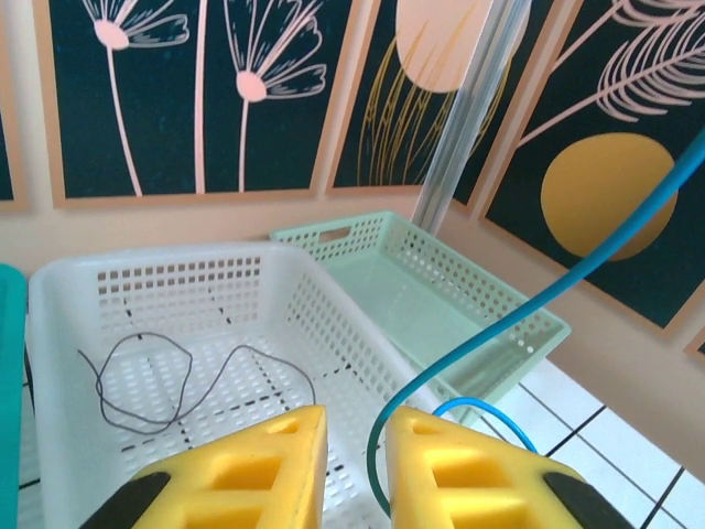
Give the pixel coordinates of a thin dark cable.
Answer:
[177,376]

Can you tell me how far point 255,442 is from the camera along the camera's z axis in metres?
0.07

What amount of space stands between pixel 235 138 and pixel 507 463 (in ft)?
1.72

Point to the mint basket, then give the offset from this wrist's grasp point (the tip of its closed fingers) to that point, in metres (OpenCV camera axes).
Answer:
(441, 287), offset (0.141, -0.003, 0.593)

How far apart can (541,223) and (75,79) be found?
0.63 metres

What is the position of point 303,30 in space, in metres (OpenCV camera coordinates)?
(-0.054, -0.275, 0.502)

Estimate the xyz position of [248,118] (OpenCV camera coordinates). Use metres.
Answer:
(-0.123, -0.178, 0.522)

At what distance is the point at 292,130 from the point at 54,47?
0.870ft

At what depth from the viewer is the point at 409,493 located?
0.06 metres

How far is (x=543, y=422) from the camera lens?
0.52 meters

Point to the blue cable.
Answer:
[529,303]

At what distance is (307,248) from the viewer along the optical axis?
24.51 inches

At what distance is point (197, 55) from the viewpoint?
1.477 feet

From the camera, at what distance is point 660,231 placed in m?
0.56

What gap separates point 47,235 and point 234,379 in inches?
9.89

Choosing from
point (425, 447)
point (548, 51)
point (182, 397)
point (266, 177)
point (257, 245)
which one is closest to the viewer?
point (425, 447)

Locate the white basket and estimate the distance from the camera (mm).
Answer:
(165, 280), 440 mm

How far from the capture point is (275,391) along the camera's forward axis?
449 millimetres

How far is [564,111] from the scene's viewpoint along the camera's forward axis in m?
0.63

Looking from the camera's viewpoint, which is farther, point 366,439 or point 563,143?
point 563,143

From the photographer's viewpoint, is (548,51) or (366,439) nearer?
(366,439)
